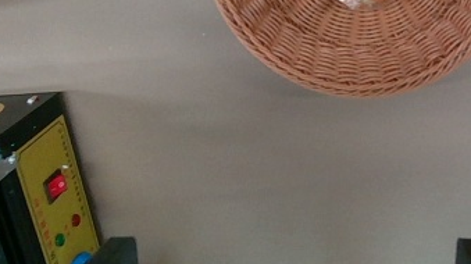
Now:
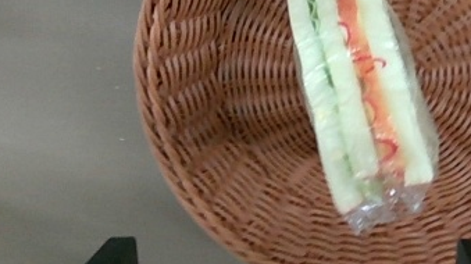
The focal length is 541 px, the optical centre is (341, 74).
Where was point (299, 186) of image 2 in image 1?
[325, 35]
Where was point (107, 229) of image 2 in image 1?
[209, 102]
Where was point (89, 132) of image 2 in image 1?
[182, 35]
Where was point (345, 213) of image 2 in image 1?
[344, 1]
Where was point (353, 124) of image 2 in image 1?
out of view
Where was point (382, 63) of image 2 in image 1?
out of view
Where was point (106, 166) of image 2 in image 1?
[198, 56]
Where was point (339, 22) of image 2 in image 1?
out of view
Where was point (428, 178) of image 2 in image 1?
out of view
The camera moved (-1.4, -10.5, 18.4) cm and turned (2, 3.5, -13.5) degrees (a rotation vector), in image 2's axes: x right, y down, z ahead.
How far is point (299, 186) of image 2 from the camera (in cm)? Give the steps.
In image 1: (325, 35)
Lens distortion: small
Without the rotation = (325, 35) rotated by (-2, -3.5, 13.5) degrees = (300, 47)
Disparity in y = 47 - 186 = -139 px
Pixels from centre = 47 - 74 = -27 px
Depth = (focal length * move down - pixels from centre * move ahead) / disparity = (541 * (-10.5) - (-27) * 18.4) / (-139) = (-5680.5 - (-496.8)) / (-139) = -5183.7 / (-139) = 37.3 cm
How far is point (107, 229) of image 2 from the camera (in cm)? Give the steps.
In image 1: (209, 102)
Lens distortion: small
Without the rotation = (209, 102) rotated by (-2, -3.5, 13.5) degrees = (168, 85)
Disparity in y = 85 - 229 = -144 px
Pixels from centre = 85 - 74 = 11 px
Depth = (focal length * move down - pixels from centre * move ahead) / disparity = (541 * (-10.5) - 11 * 18.4) / (-144) = (-5680.5 - 202.4) / (-144) = -5882.9 / (-144) = 40.9 cm
